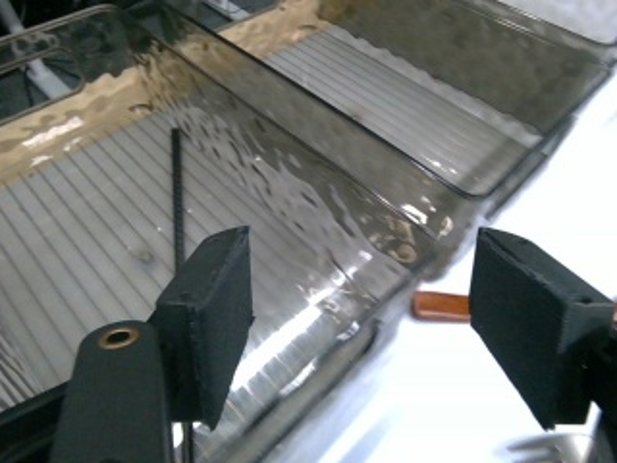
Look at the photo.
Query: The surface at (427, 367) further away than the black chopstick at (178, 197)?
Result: No
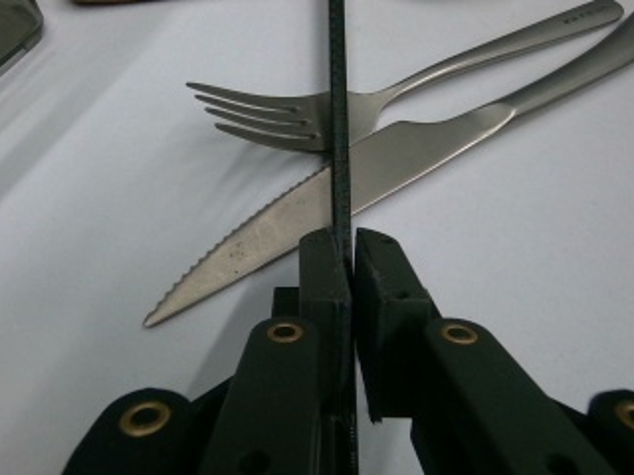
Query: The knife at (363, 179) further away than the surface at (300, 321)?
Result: Yes
